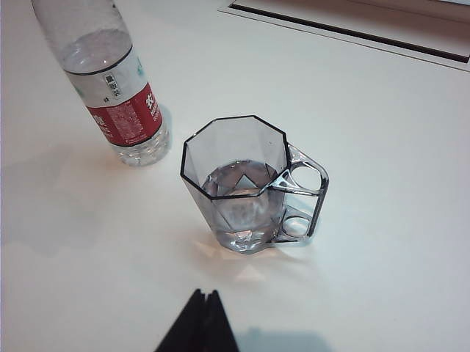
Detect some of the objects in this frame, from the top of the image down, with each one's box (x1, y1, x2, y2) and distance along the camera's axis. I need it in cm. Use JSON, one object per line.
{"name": "clear plastic water bottle", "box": [32, 0, 170, 166], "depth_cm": 26.0}
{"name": "clear plastic mug", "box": [181, 116, 329, 254], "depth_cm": 29.7}

